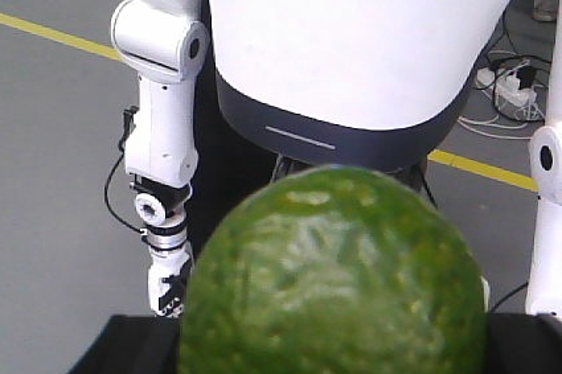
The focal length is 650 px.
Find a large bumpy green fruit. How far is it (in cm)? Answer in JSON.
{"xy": [333, 354], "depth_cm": 9.1}
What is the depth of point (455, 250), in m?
0.102
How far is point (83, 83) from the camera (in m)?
2.189
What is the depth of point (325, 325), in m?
0.092
